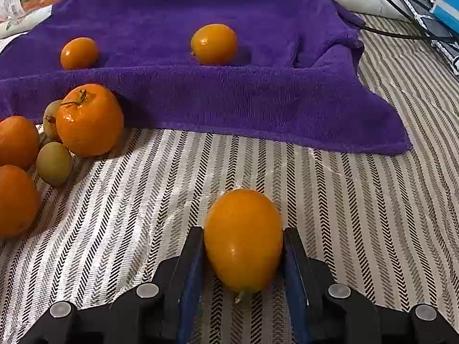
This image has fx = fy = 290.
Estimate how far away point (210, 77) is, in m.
0.15
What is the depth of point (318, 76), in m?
0.14
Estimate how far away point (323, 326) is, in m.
0.07
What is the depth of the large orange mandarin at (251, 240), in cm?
10.8
